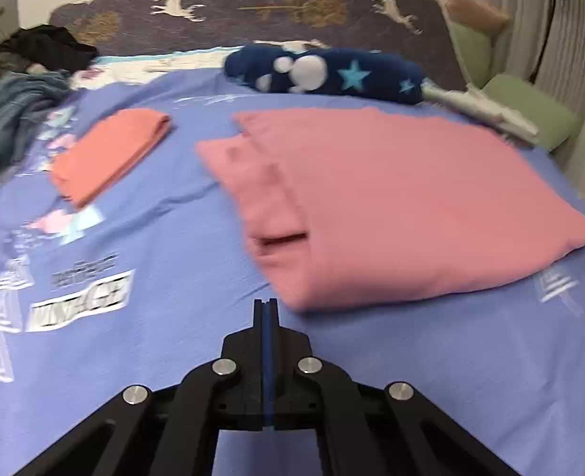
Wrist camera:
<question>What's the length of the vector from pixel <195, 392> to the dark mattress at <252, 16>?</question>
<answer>Going straight from pixel <195, 392> to the dark mattress at <252, 16> covers 1.247 meters.</answer>
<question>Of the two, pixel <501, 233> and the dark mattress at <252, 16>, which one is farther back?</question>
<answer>Given pixel <501, 233> and the dark mattress at <252, 16>, the farther one from the lens is the dark mattress at <252, 16>.</answer>
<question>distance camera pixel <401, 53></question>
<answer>The image puts pixel <401, 53> at a depth of 1.001 meters.</answer>
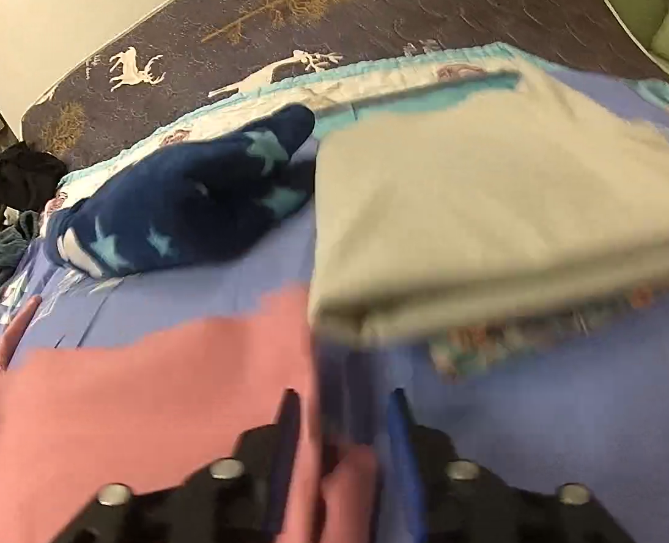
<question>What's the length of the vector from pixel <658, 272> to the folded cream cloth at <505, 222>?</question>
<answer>Going straight from pixel <658, 272> to the folded cream cloth at <505, 222> covers 0.080 meters.</answer>
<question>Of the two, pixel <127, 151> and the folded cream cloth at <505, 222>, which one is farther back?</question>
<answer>Given pixel <127, 151> and the folded cream cloth at <505, 222>, the farther one from the lens is pixel <127, 151>.</answer>
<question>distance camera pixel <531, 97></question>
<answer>The image puts pixel <531, 97> at a depth of 0.234 meters.</answer>
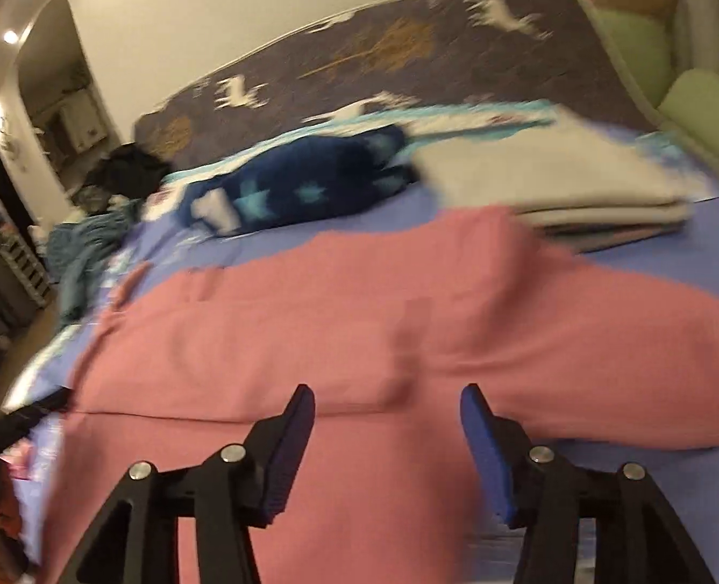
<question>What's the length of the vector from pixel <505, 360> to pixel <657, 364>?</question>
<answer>Going straight from pixel <505, 360> to pixel <657, 364> covers 0.094 meters.</answer>
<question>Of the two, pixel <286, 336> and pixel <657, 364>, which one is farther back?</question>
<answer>Given pixel <286, 336> and pixel <657, 364>, the farther one from the lens is pixel <286, 336>.</answer>
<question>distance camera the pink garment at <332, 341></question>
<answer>The image puts the pink garment at <332, 341> at a depth of 0.211 meters.</answer>
